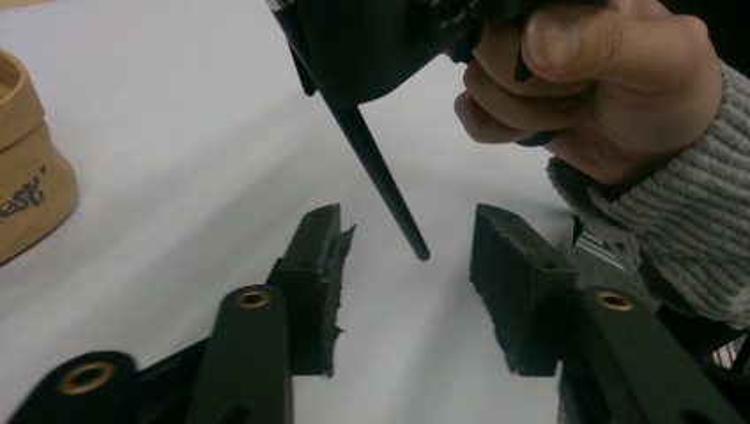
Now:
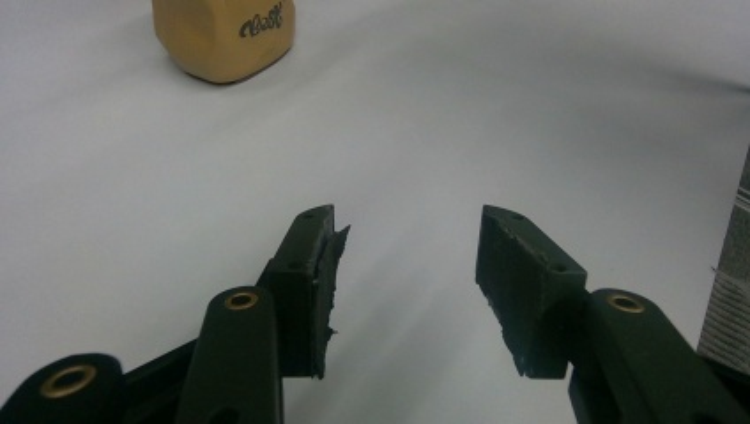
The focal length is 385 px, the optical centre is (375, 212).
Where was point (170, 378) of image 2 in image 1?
on the gripper
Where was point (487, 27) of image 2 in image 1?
[326, 154]
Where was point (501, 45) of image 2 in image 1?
[341, 175]
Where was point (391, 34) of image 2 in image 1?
[216, 174]
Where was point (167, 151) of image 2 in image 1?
out of view
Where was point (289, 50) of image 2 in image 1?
[73, 211]
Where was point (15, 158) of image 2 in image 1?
out of view
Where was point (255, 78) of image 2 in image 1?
[12, 263]
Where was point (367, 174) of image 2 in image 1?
hidden
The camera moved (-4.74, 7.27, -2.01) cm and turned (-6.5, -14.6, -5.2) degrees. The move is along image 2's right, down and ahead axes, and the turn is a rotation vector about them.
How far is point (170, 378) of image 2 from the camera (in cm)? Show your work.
Match in image 1: it moves with the camera, so can't triangulate
Depth by eye ≈ 6.5 cm
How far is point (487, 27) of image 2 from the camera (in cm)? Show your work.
Match in image 1: (326, 154)
Lens distortion: small
Corrected for the turn = (326, 154) rotated by (6.5, 14.6, 5.2) degrees = (432, 108)
Parallax in y = 108 - 27 = 81 px
Pixels from centre = 108 - 212 = -104 px
Depth = (focal length * move down - pixels from centre * move ahead) / parallax = (385 * 7.27 - (-104) * (-2.01)) / 81 = (2798.95 - 209.04) / 81 = 2589.91 / 81 = 32.0 cm
